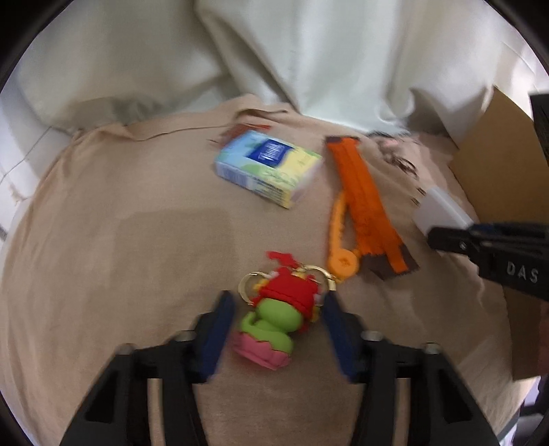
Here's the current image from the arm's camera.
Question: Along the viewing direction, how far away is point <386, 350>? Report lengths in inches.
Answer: 2.5 in

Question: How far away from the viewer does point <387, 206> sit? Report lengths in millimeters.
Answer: 140 mm

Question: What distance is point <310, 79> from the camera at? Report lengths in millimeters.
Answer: 202 mm

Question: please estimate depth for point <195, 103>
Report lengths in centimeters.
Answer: 21.9 cm

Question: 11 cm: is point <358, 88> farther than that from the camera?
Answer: Yes

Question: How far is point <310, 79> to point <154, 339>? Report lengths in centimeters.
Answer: 29.5 cm

